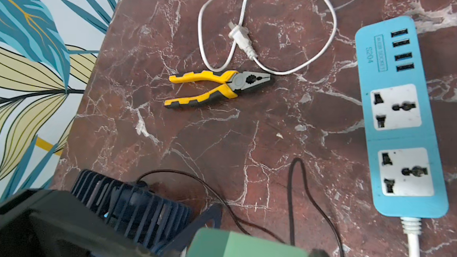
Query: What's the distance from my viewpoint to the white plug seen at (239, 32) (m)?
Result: Roughly 0.347 m
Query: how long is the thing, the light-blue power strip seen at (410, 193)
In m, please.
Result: Roughly 0.158 m
